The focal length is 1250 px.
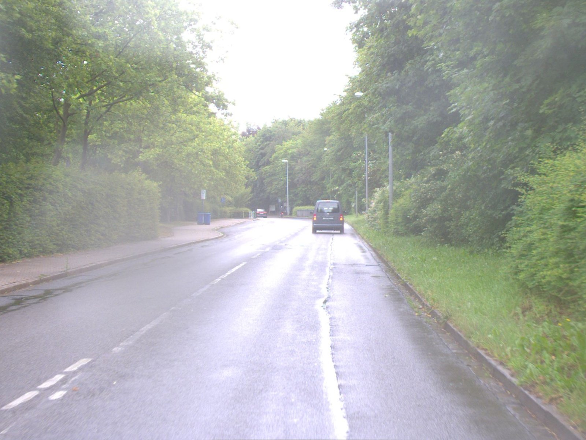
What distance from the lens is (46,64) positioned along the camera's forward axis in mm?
28502

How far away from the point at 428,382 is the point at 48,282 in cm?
1520

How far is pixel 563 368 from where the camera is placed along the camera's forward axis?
997 centimetres

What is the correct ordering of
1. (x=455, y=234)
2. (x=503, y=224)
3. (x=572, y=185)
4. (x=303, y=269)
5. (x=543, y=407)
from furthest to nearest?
(x=455, y=234), (x=303, y=269), (x=503, y=224), (x=572, y=185), (x=543, y=407)

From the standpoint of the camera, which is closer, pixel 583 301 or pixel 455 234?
pixel 583 301

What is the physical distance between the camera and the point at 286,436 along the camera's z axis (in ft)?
26.5

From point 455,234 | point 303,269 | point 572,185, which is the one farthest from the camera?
point 455,234

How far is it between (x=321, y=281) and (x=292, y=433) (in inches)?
607

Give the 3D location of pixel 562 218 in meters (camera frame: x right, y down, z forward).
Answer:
(2.79, -0.01, 13.02)

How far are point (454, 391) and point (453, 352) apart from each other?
2953mm

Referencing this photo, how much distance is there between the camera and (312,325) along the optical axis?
49.5 feet

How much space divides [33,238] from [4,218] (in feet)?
9.22

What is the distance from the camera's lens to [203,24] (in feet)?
136

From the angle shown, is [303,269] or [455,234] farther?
[455,234]

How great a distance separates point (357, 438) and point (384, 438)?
0.20 meters

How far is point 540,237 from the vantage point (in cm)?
1539

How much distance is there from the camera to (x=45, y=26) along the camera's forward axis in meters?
25.9

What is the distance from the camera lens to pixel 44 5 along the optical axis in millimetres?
25676

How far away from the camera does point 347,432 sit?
821 centimetres

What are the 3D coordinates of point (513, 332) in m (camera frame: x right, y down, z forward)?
(2.19, 1.10, 12.44)

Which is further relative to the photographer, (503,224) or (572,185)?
(503,224)

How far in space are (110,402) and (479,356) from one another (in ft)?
14.6

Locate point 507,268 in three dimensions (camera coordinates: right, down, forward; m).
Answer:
(3.34, 0.75, 19.53)
